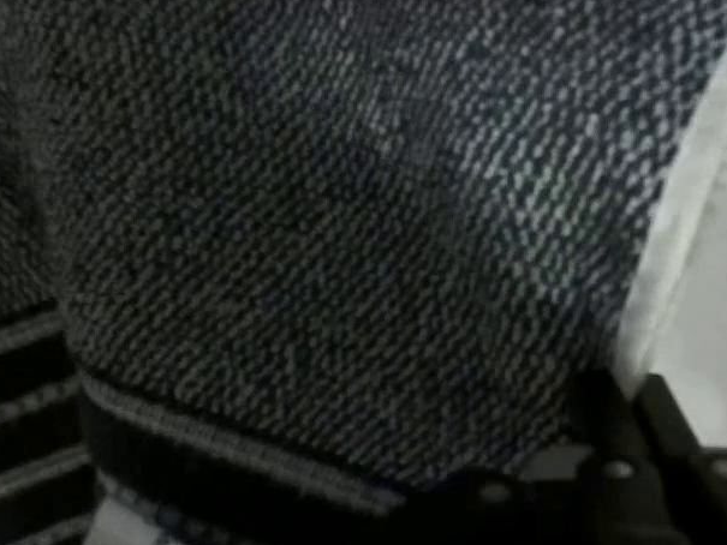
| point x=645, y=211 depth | 0.158 m |
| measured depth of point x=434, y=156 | 0.174 m |
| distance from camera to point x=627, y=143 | 0.160 m |
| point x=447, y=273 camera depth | 0.171 m |
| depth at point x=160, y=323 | 0.189 m |
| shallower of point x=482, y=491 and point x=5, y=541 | point x=482, y=491 |
